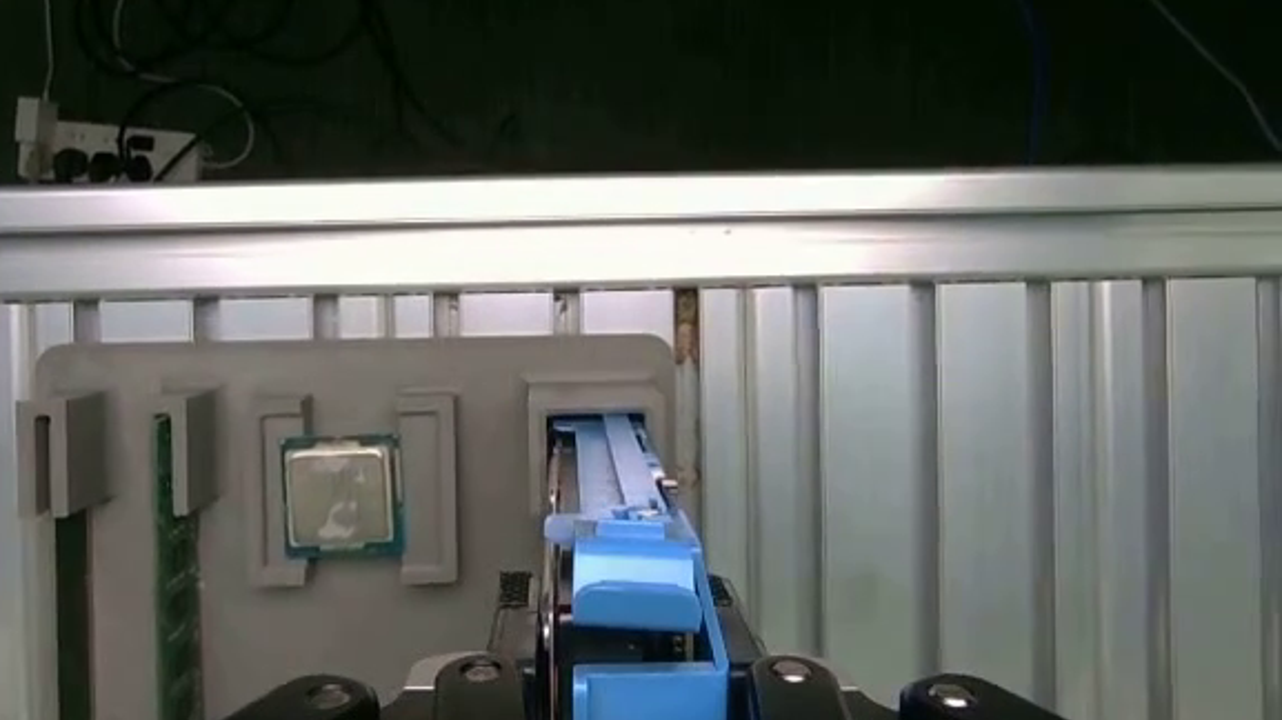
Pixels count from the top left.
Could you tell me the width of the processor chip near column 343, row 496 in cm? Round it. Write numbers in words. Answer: four centimetres
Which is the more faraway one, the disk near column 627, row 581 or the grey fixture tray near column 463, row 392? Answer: the grey fixture tray
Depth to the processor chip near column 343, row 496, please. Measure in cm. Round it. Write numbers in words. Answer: twenty-seven centimetres
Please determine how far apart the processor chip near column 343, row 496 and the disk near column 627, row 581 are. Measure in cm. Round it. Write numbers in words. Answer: sixteen centimetres
